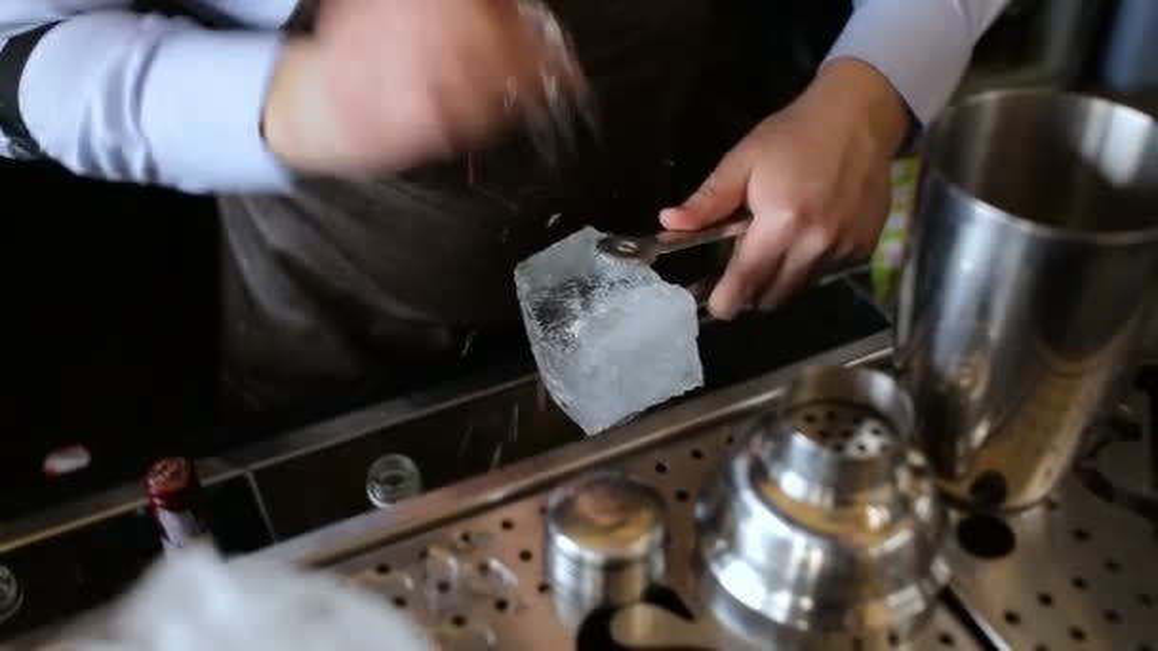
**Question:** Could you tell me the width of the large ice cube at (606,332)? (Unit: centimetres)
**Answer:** Looks like 6.8 centimetres.

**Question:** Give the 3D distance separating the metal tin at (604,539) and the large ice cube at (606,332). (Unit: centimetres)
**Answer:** I'd say 17.2 centimetres.

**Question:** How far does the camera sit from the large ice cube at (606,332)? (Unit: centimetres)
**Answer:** The camera is 82.9 centimetres from the large ice cube at (606,332).

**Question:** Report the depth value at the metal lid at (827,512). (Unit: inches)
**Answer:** 25.7 inches or so.

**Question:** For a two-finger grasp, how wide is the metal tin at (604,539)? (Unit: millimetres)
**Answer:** That'd be about 42 millimetres.

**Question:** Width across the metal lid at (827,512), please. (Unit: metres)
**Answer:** I'd put it at 0.092 metres.

